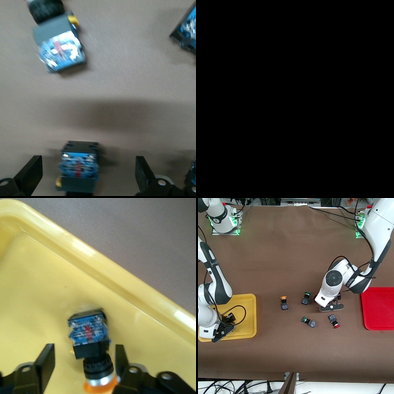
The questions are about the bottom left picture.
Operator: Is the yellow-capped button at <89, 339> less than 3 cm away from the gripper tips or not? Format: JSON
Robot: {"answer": true}
